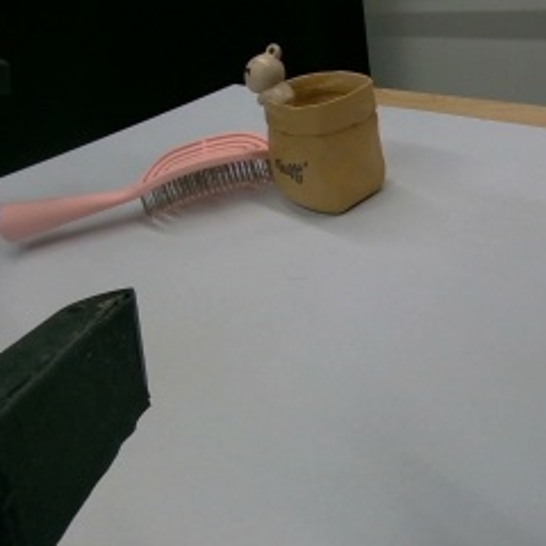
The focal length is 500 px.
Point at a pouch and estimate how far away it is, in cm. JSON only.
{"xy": [321, 142], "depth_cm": 31.1}
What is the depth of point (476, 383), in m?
0.205
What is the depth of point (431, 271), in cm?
27.2
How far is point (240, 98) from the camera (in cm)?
63.9
